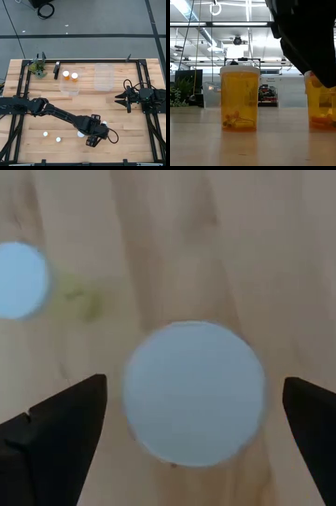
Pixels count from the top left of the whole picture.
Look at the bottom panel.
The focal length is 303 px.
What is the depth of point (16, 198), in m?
0.166
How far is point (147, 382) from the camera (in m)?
0.101
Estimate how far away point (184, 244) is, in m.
0.160
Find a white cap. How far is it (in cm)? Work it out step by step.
Position in the image: (195, 392)
Opposite edges: (194, 321), (194, 466)
Size in pixels = 466 - 321 = 145 px
True size ~ 4.8 cm
Distance = focal length * true size / size in pixels = 303 * 4.8 / 145 = 10.0 cm
